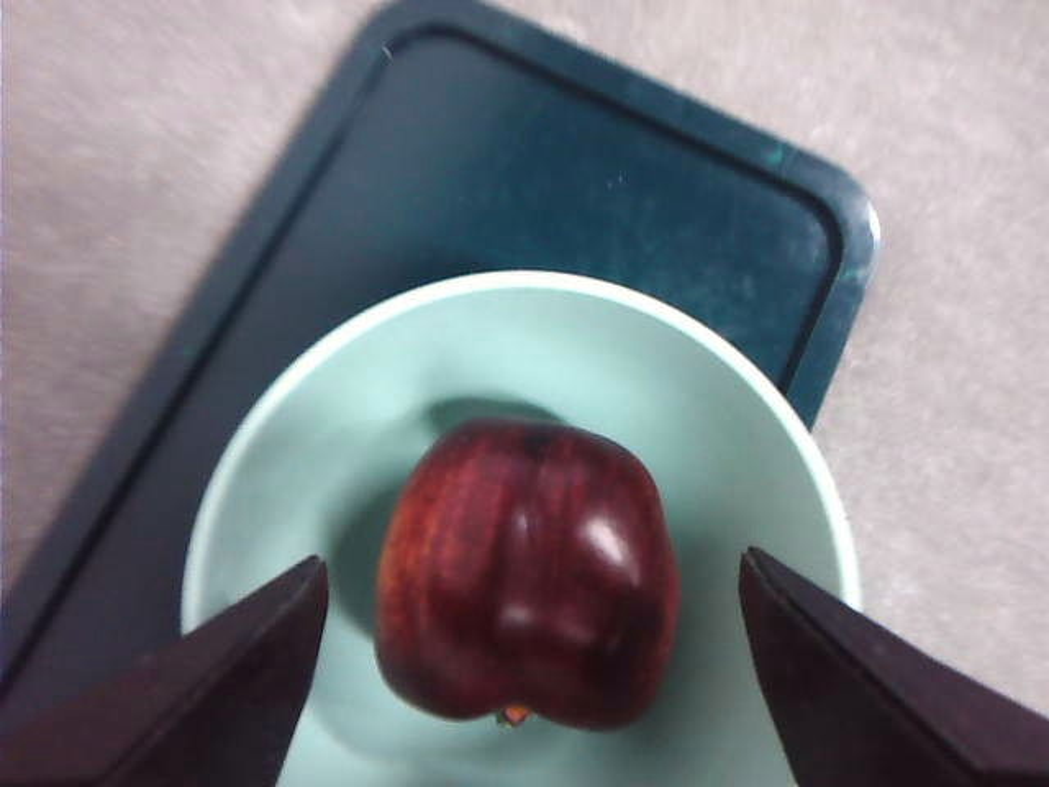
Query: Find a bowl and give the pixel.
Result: (281, 474)
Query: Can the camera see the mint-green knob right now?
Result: no
